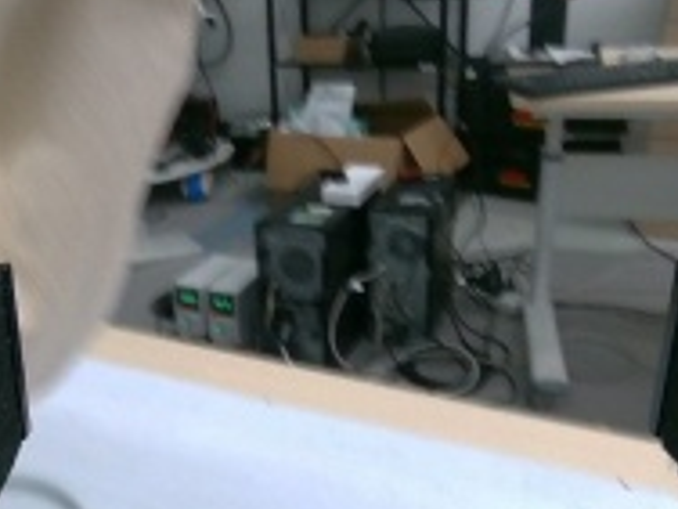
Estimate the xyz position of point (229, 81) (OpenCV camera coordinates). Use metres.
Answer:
(-0.504, -0.781, 3.531)

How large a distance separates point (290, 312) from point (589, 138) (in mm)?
1305

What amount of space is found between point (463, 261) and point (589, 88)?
979mm

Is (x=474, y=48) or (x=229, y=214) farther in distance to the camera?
(x=474, y=48)

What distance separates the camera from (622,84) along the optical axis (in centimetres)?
143.1

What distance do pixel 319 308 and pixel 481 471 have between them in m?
1.320

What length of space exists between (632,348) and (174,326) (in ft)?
3.653

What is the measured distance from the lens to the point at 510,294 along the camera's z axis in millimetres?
2206

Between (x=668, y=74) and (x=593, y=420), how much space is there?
2.297 feet

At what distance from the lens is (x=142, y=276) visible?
7.718 feet

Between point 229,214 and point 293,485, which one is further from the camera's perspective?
point 229,214

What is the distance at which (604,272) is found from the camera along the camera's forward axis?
2.397 m

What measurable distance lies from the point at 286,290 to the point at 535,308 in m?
0.641

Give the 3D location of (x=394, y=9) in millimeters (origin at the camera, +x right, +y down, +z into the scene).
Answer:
(224, -1031, 3364)

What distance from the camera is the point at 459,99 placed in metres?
2.904

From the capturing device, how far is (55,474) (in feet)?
1.335

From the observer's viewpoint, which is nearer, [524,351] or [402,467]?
[402,467]

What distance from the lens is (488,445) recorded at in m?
0.446

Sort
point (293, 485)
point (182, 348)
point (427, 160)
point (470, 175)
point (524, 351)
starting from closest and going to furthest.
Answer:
point (293, 485) < point (182, 348) < point (524, 351) < point (427, 160) < point (470, 175)

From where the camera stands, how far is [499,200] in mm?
2981

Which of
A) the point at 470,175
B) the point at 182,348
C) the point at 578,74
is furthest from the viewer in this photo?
the point at 470,175

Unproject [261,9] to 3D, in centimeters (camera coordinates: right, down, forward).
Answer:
(-34.1, -105.3, 337.6)

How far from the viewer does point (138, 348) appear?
0.545m
